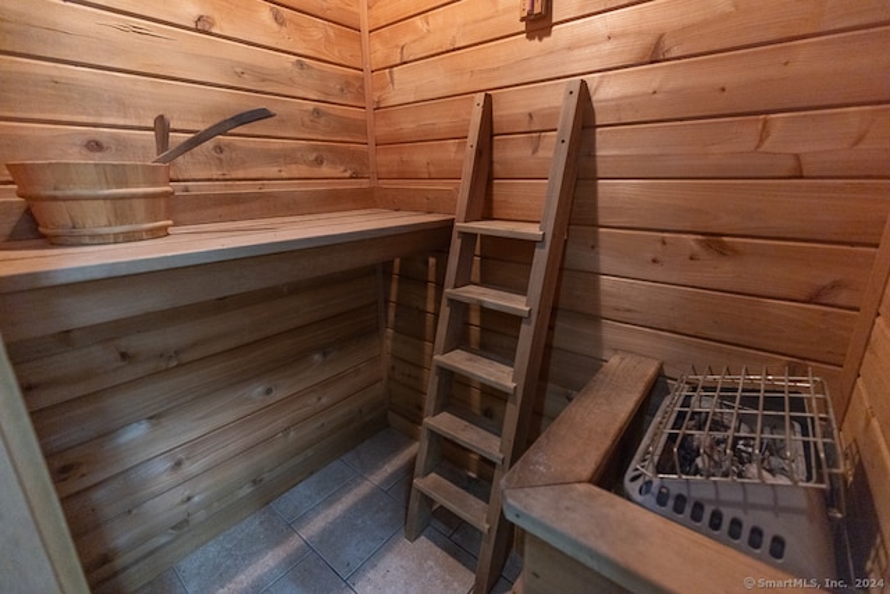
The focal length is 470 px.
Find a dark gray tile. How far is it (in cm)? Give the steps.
Pixel: (351, 525)
Endpoints: (310, 546), (394, 501)
Size in pixels = sqrt((394 - 310)^2 + (546 - 501)^2) = 95 px
True size ≈ 28.7 cm
Distance = focal length * true size / size in pixels = 470 * 28.7 / 95 = 142.0 cm
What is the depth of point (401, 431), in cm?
188.0
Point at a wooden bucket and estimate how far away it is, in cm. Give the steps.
Pixel: (96, 199)
Endpoints: (15, 192), (168, 206)
Size in pixels = sqrt((168 - 15)^2 + (206 - 192)^2) = 154 px
True size ≈ 28.0 cm
Distance = focal length * true size / size in pixels = 470 * 28.0 / 154 = 85.5 cm
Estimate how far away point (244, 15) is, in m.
1.25
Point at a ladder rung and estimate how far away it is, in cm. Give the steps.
Pixel: (491, 299)
Endpoints: (445, 290), (530, 308)
Size in pixels = sqrt((530 - 445)^2 + (308 - 290)^2) = 87 px
True size ≈ 21.9 cm
Distance = focal length * true size / size in pixels = 470 * 21.9 / 87 = 118.3 cm
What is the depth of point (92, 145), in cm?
105.2
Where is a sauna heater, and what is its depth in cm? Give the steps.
Pixel: (747, 468)
Endpoints: (655, 415), (839, 518)
Size in pixels = sqrt((839 - 655)^2 + (518 - 415)^2) = 211 px
True size ≈ 34.1 cm
Distance = focal length * true size / size in pixels = 470 * 34.1 / 211 = 76.0 cm
